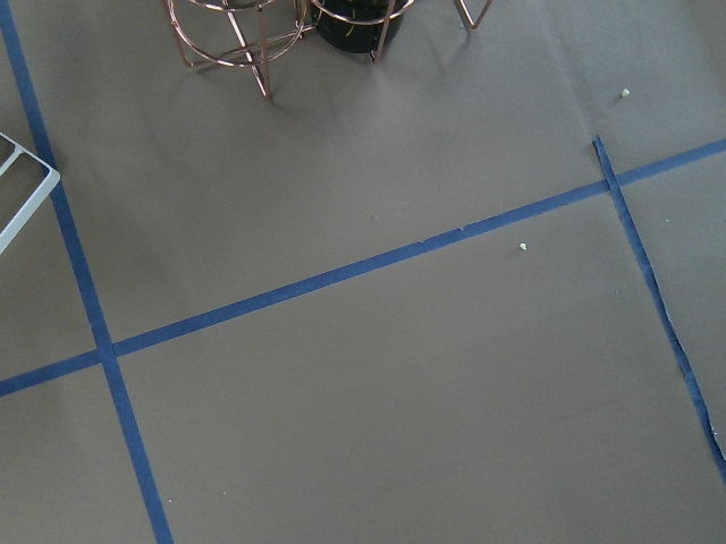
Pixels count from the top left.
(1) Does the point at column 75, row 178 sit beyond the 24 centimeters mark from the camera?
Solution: Yes.
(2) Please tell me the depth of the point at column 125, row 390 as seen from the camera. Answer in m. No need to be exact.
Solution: Close to 0.36 meters.
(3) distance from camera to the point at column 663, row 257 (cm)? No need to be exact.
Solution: Its depth is about 42 centimeters.
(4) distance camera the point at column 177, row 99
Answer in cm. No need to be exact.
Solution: Around 38 centimeters.
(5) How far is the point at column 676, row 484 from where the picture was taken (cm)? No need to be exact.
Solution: 40 centimeters.
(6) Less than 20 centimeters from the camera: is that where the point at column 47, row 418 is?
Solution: No.
